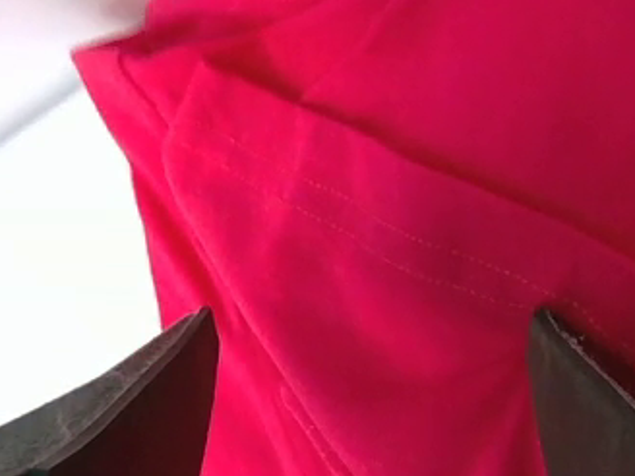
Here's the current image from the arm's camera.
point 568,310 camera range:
144 millimetres
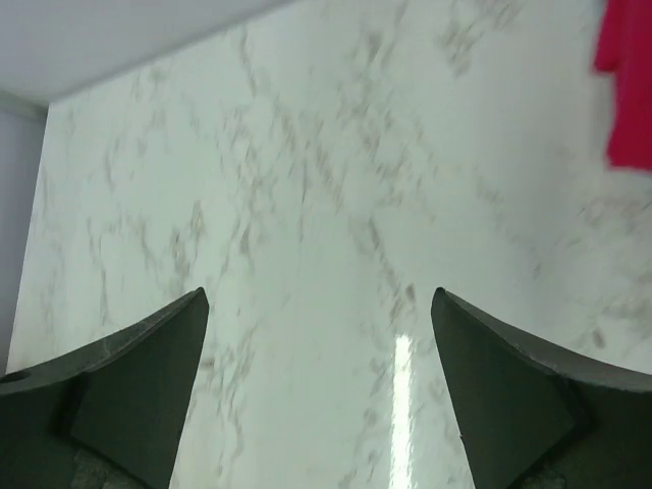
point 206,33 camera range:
505 millimetres
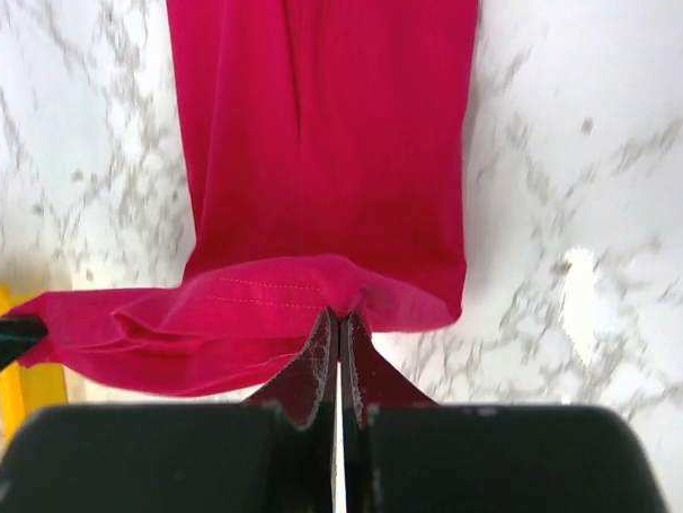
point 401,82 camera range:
279 millimetres
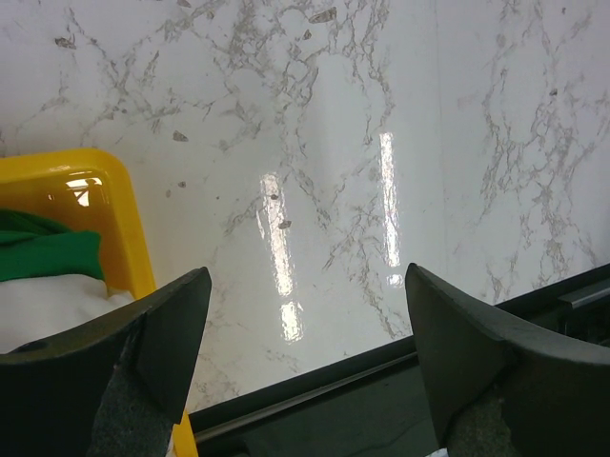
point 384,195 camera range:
342 millimetres
